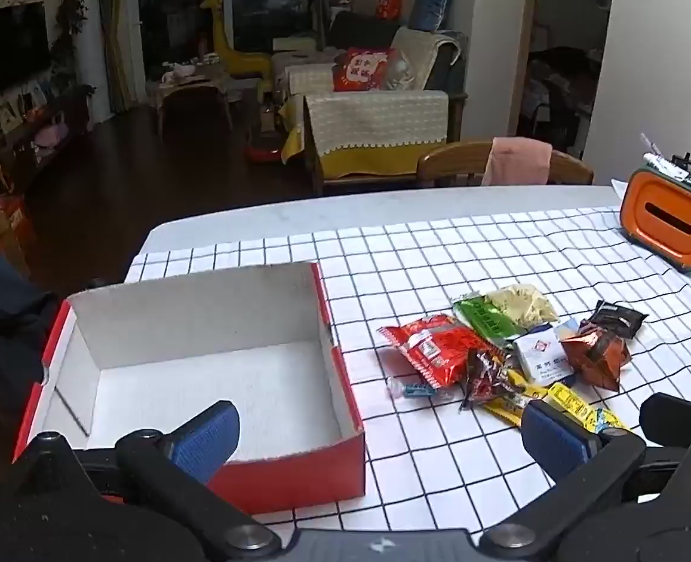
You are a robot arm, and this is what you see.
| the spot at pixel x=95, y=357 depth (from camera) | 46 cm |
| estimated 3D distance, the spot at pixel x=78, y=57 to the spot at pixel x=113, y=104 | 71 cm |
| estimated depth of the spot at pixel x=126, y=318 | 45 cm |
